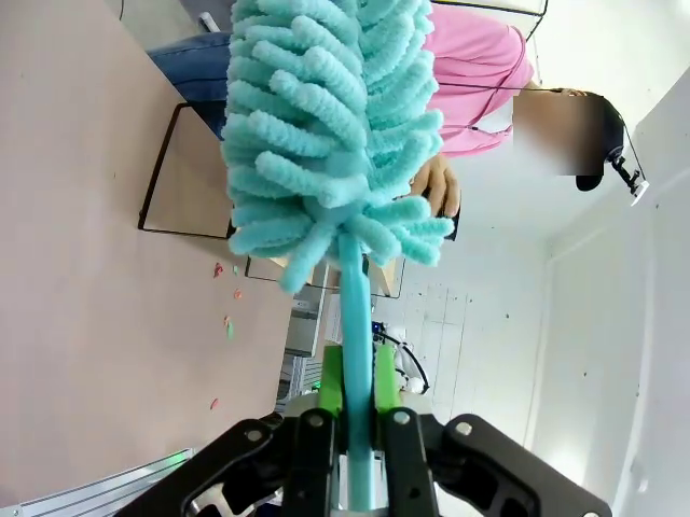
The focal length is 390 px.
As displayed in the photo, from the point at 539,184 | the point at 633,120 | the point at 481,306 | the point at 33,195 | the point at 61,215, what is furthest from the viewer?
the point at 481,306

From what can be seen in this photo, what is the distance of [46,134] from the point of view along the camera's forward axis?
31.2cm

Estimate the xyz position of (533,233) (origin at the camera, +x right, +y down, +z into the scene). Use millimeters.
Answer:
(1984, -475, 3958)

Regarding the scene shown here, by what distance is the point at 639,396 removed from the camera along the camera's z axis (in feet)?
5.53

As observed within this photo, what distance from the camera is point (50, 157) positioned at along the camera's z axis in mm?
326

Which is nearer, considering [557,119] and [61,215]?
[61,215]

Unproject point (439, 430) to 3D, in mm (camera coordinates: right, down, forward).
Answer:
(25, 45, 105)

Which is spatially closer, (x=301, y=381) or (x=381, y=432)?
(x=381, y=432)

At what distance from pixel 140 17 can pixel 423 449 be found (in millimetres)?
1678

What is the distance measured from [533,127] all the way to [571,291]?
296.3 cm

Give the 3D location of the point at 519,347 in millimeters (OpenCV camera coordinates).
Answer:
(1848, 791, 4013)

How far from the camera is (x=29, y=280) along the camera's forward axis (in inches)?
12.62

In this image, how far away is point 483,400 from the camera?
3986mm

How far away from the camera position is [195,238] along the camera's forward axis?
0.68 metres

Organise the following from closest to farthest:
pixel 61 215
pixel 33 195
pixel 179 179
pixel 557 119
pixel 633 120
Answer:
pixel 33 195 → pixel 61 215 → pixel 179 179 → pixel 557 119 → pixel 633 120

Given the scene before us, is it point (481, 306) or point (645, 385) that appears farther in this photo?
point (481, 306)

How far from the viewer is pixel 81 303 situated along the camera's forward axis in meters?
0.41

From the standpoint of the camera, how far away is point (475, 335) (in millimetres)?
4172

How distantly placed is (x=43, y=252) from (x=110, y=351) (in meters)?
0.19

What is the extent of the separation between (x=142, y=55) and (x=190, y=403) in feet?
2.05

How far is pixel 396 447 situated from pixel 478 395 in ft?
14.24

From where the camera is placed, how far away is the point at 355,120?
4.66 inches

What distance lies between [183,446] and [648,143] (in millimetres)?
2678
